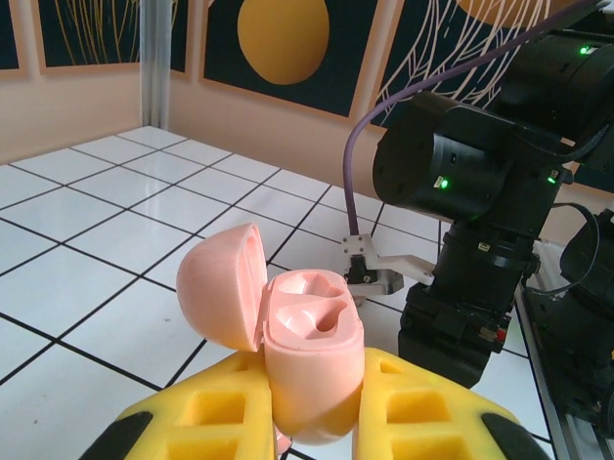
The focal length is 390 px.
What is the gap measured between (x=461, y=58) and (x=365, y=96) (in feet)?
0.549

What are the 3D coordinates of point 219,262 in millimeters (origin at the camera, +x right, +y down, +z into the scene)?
(-17, 6, 74)

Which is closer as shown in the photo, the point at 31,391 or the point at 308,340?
the point at 308,340

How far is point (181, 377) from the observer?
30.0 centimetres

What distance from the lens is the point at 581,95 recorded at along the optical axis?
8.51 inches

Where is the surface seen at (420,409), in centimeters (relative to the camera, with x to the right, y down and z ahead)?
(2.1, 3.3, 7.1)

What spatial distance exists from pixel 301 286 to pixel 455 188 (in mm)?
154

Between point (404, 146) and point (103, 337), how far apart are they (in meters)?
0.279

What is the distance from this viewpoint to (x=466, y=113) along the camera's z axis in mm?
213

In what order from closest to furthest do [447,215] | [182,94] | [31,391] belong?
1. [447,215]
2. [31,391]
3. [182,94]

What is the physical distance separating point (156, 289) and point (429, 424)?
0.359 meters

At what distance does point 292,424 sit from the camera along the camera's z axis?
0.243 feet

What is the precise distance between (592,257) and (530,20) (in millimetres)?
406

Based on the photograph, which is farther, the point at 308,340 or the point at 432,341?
the point at 432,341

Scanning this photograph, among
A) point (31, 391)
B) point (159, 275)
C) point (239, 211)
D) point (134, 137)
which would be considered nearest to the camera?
point (31, 391)

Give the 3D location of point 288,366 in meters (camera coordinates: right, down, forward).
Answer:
(-0.003, 0.025, 0.071)

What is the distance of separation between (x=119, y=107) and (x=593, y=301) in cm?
81.2

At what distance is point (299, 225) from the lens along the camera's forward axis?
551 mm

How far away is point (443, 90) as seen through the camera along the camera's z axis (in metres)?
0.651

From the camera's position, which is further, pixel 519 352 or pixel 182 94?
pixel 182 94

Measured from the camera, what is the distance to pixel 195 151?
0.709m

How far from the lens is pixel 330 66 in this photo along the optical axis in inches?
27.31

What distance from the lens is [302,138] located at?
0.762 meters
